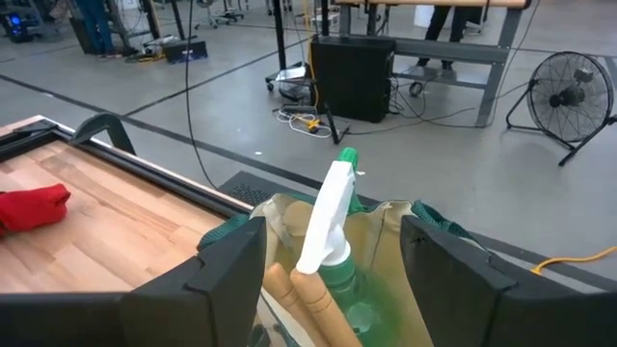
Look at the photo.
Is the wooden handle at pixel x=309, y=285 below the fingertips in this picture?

yes

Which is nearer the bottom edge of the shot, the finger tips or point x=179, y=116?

the finger tips

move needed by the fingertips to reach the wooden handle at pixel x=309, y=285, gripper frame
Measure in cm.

left: 0.9, then down: 6.5, then forward: 4.8

